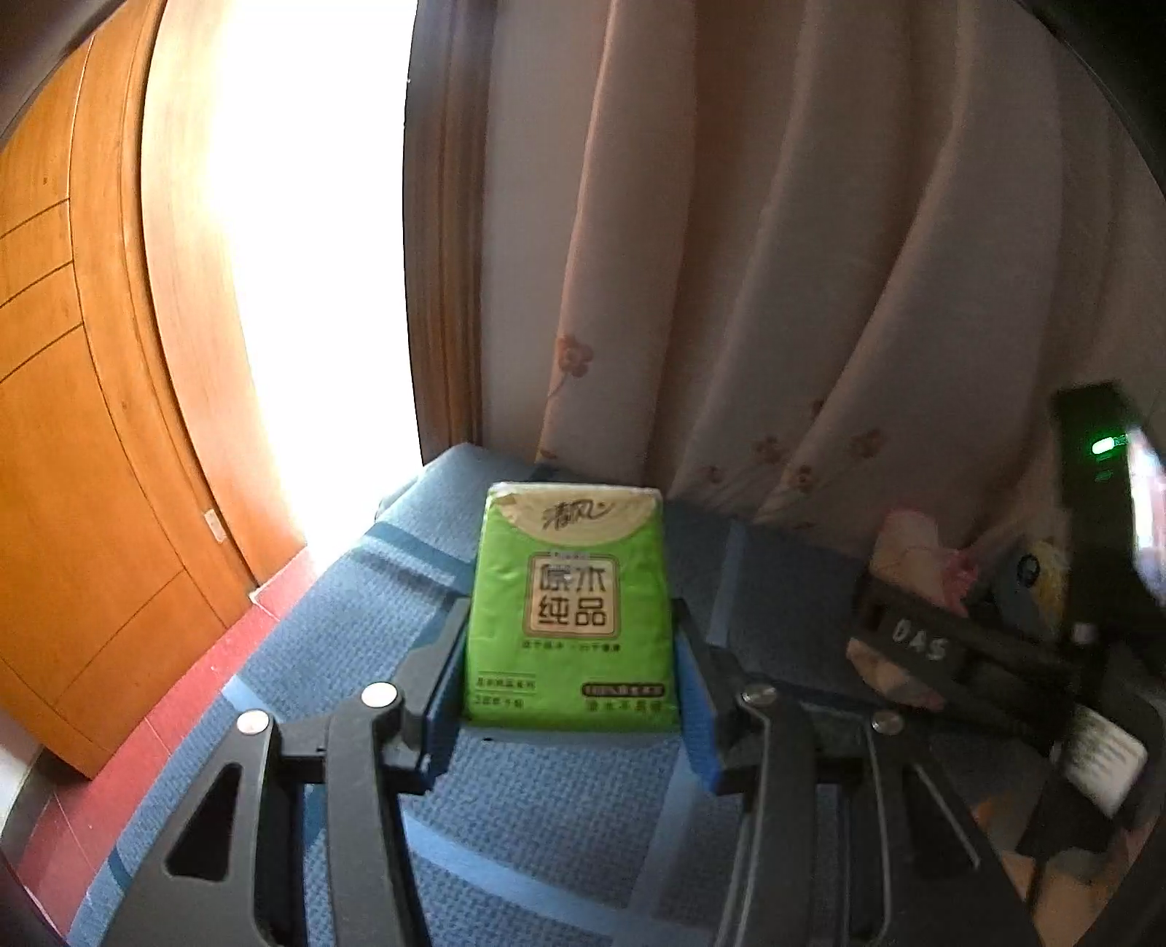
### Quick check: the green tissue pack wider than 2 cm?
Yes

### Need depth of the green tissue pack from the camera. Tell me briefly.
Looks like 9.8 cm.

